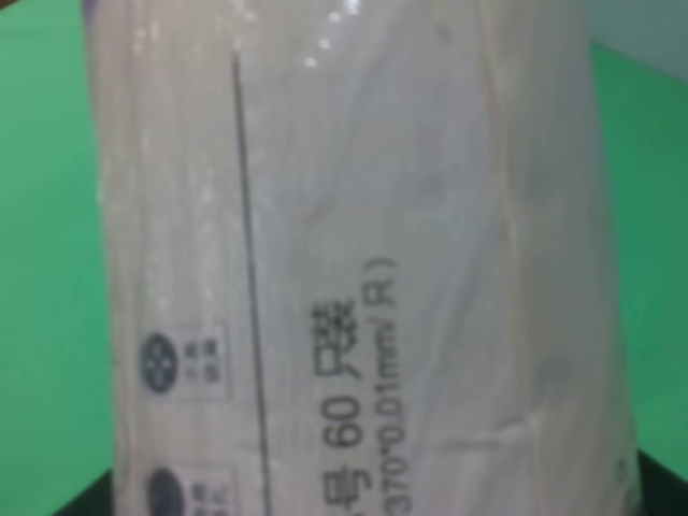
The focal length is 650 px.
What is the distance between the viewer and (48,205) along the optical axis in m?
0.50

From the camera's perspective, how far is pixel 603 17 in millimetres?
513

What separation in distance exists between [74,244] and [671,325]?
1.320ft

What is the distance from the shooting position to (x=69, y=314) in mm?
436

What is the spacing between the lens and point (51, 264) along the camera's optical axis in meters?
0.47

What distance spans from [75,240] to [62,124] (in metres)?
0.14

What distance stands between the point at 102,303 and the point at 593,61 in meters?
0.43

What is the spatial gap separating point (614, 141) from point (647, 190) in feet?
0.17

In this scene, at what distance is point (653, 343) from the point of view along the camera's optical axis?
382mm

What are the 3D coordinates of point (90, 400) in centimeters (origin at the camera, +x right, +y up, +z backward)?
(-15.1, -8.3, -39.3)

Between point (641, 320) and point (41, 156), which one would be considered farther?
point (41, 156)

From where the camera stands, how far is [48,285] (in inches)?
17.85

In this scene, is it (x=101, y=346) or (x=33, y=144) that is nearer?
(x=101, y=346)

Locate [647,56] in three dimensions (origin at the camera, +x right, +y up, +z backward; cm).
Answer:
(23.7, 16.0, -50.6)

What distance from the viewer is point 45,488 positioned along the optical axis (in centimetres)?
36.1

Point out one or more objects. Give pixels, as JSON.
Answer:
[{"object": "roll", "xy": [355, 268]}]

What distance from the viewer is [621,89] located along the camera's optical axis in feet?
1.72

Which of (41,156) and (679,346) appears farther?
(41,156)
